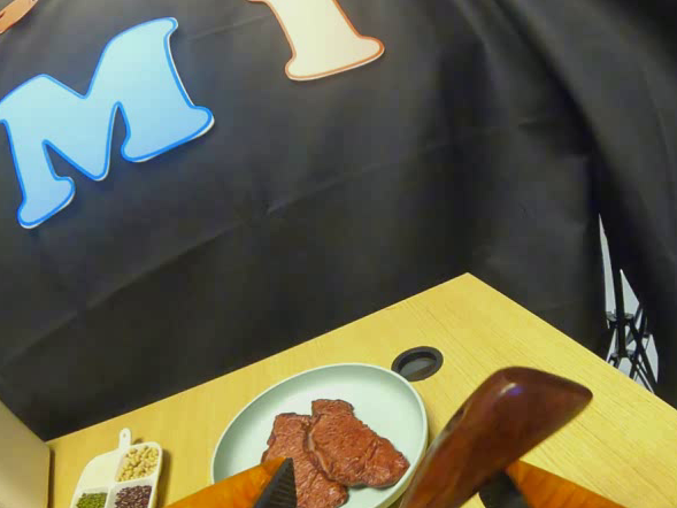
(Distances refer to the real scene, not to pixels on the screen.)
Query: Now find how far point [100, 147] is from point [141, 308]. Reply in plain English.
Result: 30.4 cm
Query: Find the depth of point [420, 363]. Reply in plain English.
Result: Roughly 35.5 cm from the viewpoint.
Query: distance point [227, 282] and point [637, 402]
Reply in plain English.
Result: That's roughly 55.1 cm.
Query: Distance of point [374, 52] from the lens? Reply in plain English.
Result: 54.2 cm, roughly.
